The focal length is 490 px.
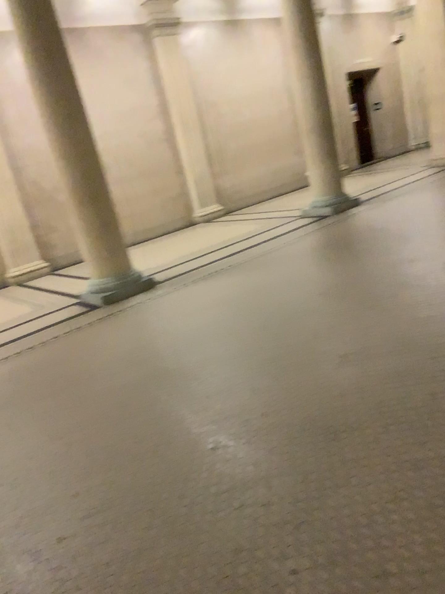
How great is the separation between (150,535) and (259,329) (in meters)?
2.12

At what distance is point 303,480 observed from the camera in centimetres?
211

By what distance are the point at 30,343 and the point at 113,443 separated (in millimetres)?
2554

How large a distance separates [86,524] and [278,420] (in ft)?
3.45

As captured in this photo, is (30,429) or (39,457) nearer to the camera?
(39,457)

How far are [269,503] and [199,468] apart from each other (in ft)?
1.44

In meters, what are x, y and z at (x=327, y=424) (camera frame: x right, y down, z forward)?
(0.52, 0.67, 2.45)

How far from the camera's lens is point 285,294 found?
4551mm

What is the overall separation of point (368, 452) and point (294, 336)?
4.89 feet

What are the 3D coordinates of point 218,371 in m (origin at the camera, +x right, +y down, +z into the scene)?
(-0.02, 0.55, 3.37)

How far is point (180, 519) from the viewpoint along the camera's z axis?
2047mm

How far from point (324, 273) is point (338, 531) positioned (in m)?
3.28

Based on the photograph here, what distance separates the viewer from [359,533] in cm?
177

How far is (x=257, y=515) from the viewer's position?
198 centimetres

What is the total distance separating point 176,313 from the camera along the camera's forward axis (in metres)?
4.83

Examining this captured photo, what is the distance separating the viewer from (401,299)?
379cm

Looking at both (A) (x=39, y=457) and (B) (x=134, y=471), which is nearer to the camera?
(B) (x=134, y=471)

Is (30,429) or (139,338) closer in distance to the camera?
(30,429)

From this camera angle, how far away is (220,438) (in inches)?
100

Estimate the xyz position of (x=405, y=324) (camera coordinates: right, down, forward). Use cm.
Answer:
(125, 23, 335)

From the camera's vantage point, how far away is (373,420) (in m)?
2.40

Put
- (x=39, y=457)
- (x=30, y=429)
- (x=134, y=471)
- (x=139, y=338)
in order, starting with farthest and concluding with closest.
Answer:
1. (x=139, y=338)
2. (x=30, y=429)
3. (x=39, y=457)
4. (x=134, y=471)

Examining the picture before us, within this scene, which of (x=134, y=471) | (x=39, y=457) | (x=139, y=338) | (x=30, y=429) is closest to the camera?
(x=134, y=471)
